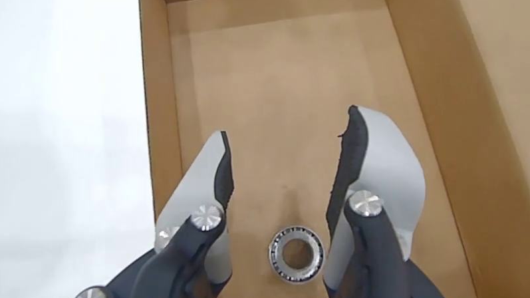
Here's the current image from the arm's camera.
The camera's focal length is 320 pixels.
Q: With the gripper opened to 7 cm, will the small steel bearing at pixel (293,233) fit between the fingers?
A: yes
